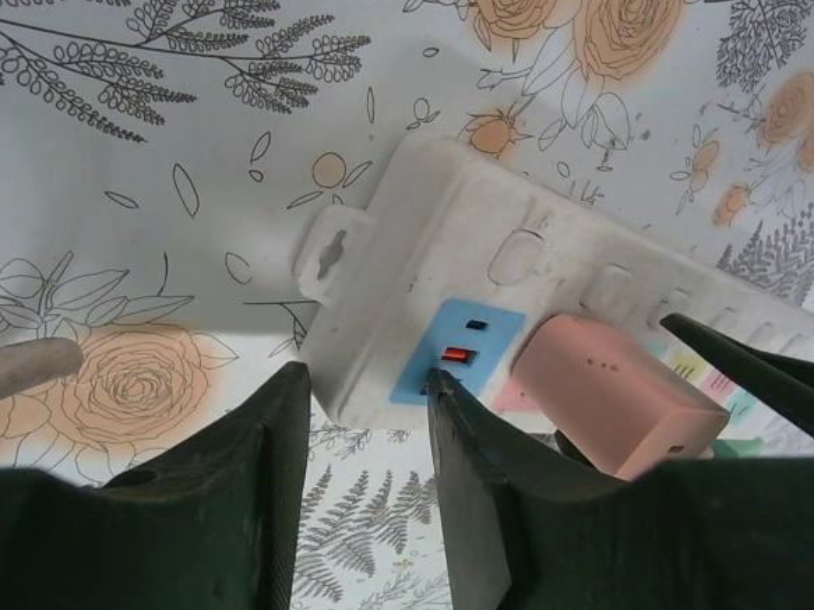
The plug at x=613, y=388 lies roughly six centimetres from the fingertips.
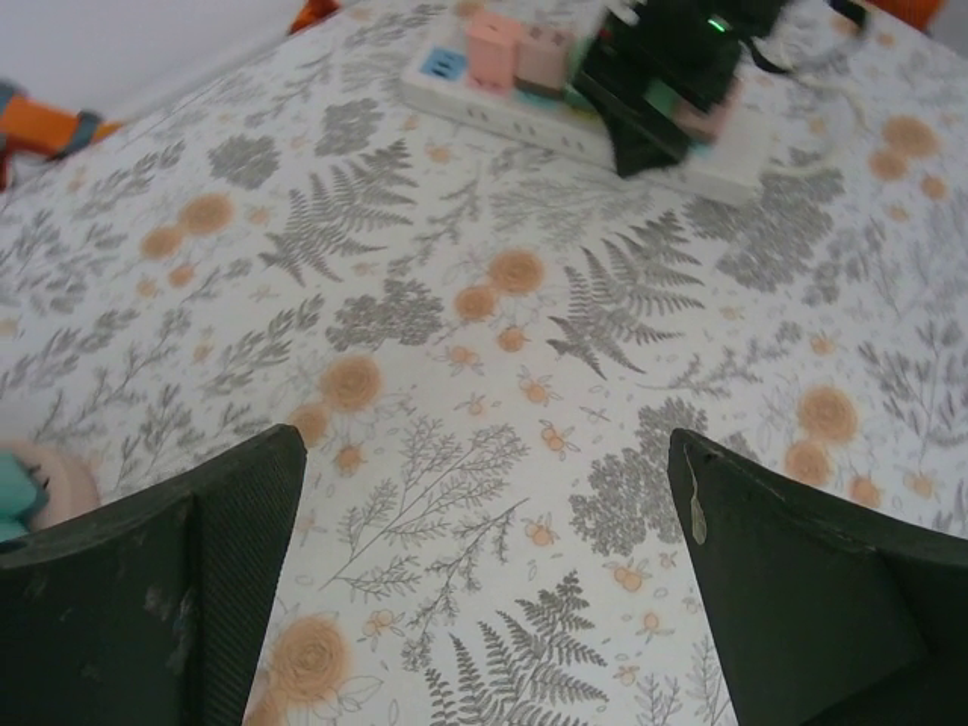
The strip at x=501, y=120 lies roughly forty-one centimetres from the fingertips.
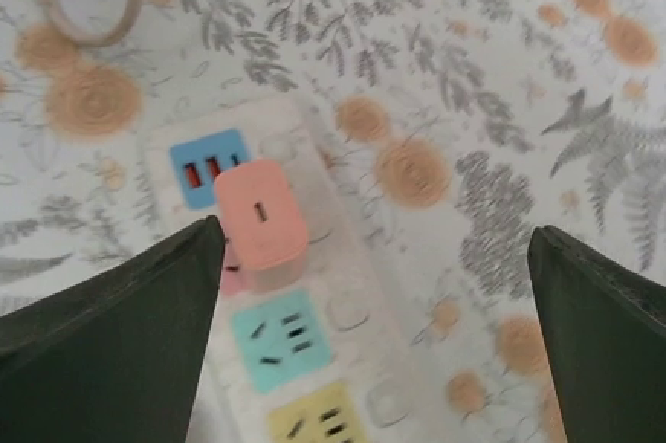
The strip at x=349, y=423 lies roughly thirteen centimetres from the fingertips.
